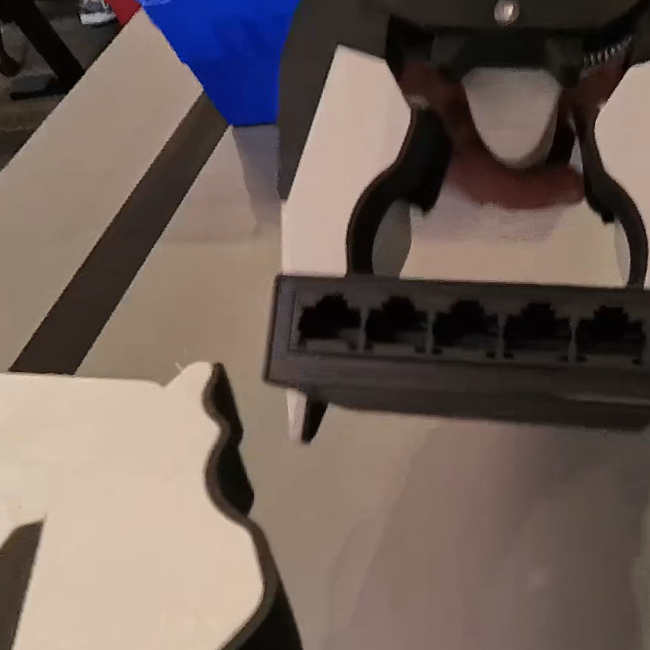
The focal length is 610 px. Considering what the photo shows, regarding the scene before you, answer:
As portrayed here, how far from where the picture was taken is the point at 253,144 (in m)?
0.49

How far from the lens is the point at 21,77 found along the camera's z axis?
2.88 meters

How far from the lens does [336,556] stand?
10.08 inches

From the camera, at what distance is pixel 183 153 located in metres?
0.51

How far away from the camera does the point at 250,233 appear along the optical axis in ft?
1.39

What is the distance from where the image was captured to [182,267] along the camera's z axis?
425mm

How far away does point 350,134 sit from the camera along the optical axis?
0.536ft

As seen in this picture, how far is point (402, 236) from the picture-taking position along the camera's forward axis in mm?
206
